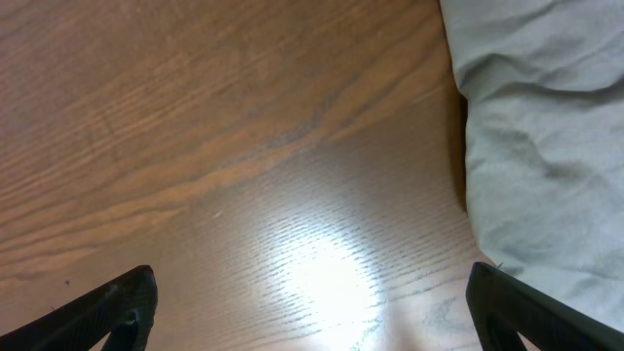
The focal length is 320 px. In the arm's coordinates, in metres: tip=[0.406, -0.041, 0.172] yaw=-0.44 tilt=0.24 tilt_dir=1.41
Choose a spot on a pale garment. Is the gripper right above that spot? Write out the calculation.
Pale garment: at (551, 175)
Going straight down, the gripper lands at: (324, 174)
Error right in the image: about 0.163 m
Error up in the image: about 0.008 m
Image right, in the arm's axes = (cos(yaw), sin(yaw)) = (cos(-0.44), sin(-0.44)) = (0.905, -0.426)
Image up, in the arm's axes = (-sin(yaw), cos(yaw)) = (0.426, 0.905)
Move = error right * image right + error up * image up = 0.163 * (0.905, -0.426) + 0.008 * (0.426, 0.905) = (0.151, -0.062) m
Target = tip + move = (0.406, -0.041) + (0.151, -0.062) = (0.557, -0.103) m
Length of the move = sqrt(0.151^2 + (-0.062)^2) = 0.163 m
Lined up (within 0.02 m)? 0.163 >= 0.02, so no
